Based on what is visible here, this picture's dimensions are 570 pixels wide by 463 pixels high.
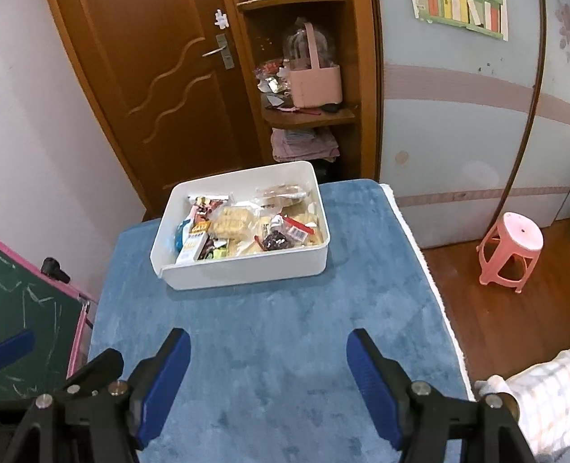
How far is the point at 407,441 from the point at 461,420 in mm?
24

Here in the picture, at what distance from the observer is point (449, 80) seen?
67.8cm

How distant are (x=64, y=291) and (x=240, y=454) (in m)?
0.695

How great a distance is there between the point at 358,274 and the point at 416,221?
32.59 inches

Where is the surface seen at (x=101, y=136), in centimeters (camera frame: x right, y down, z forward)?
(-102.7, -57.4, 125.4)

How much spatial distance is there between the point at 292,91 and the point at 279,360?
2.749ft

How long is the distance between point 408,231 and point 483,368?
878 millimetres

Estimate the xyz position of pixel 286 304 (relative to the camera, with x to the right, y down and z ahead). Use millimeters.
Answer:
(2, 122, 448)

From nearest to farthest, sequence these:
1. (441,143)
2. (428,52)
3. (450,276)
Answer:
1. (428,52)
2. (441,143)
3. (450,276)

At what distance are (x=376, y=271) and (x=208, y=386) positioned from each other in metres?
0.342

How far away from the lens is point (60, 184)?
3.019ft

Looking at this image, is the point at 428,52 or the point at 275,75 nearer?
the point at 428,52

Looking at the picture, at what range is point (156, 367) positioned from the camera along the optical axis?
0.086 metres

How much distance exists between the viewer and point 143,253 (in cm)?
58.3

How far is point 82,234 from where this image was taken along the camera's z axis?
41.46 inches

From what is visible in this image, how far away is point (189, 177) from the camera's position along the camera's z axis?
162.3 cm

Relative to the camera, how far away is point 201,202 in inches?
23.03

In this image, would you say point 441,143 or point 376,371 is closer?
point 376,371

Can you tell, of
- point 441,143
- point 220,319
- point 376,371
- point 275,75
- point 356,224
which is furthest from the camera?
point 275,75

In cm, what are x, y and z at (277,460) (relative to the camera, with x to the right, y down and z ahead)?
(-0.5, 30.7, 27.7)

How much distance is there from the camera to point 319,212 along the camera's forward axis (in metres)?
0.503

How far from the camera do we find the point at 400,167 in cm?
93.5

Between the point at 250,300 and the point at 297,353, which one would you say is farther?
the point at 250,300
